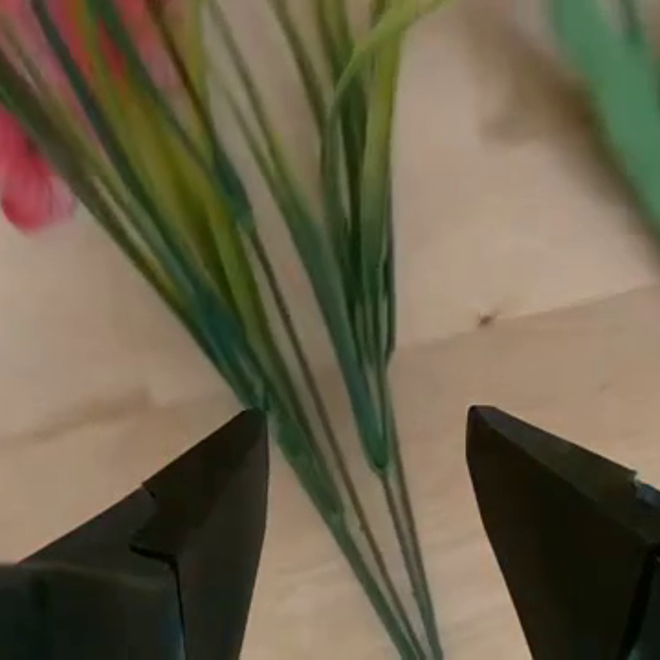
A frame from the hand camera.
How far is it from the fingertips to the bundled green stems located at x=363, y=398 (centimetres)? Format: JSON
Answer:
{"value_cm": 5.3}
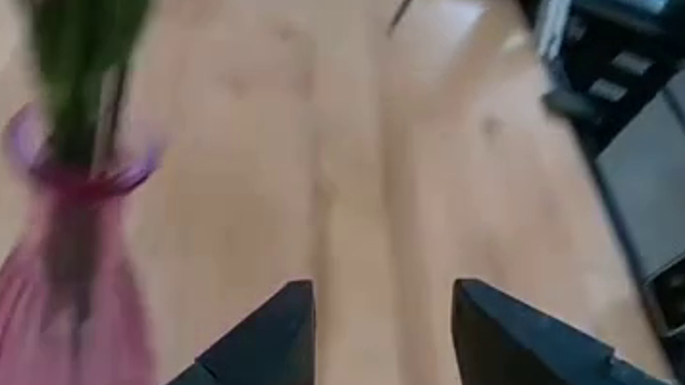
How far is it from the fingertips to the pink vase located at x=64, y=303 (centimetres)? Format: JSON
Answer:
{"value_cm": 12.4}
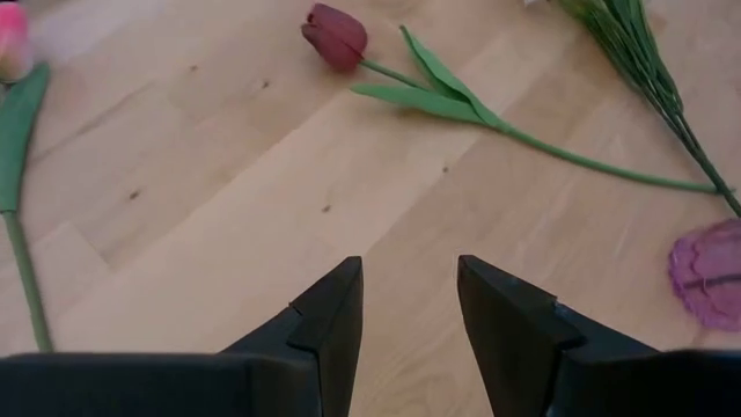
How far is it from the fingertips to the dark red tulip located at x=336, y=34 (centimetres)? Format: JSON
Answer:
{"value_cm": 20.5}
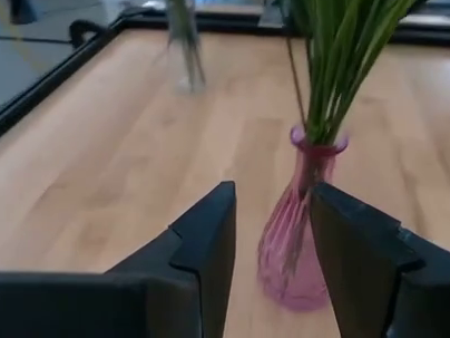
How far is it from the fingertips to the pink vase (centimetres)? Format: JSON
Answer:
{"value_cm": 15.4}
